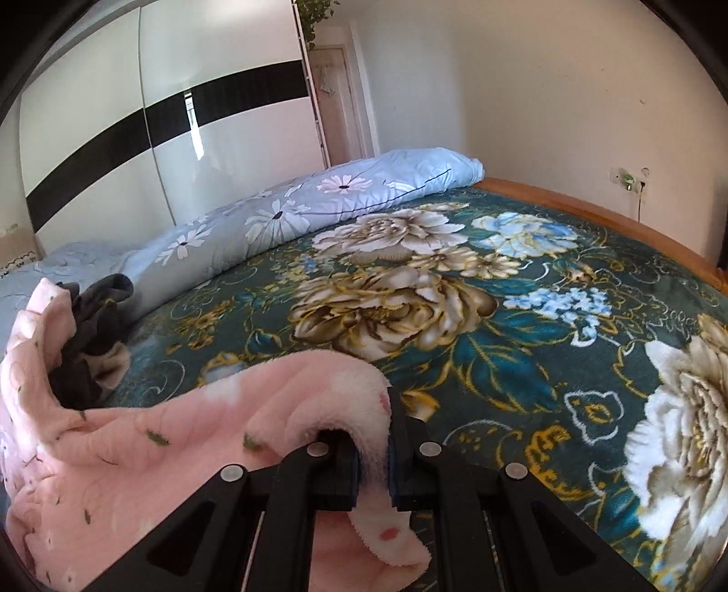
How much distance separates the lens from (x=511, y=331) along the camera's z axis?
0.236 metres

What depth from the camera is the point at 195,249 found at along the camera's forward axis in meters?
0.503

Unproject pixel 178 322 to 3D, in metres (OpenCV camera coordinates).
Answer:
(-0.311, 0.003, 0.380)

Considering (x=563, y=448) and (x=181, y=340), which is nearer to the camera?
(x=563, y=448)

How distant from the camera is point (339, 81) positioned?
2304 millimetres

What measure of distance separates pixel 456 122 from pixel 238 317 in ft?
7.002

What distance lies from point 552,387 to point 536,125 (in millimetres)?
1750

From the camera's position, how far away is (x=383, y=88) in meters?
2.012

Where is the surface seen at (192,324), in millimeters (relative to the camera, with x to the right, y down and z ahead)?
(-265, 6, 361)

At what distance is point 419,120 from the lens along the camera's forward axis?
1.934 m

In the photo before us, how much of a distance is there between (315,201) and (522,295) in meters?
0.482

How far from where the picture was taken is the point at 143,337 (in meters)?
0.368

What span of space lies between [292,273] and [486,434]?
0.356 m

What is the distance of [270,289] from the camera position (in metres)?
0.390

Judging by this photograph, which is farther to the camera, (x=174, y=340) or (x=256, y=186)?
(x=256, y=186)

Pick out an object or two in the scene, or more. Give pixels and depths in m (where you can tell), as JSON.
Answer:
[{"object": "dark garment", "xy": [91, 328]}, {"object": "rolled pale blue quilt", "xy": [290, 209], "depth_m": 0.555}]

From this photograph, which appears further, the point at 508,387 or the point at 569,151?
the point at 569,151

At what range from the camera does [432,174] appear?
63.4 centimetres
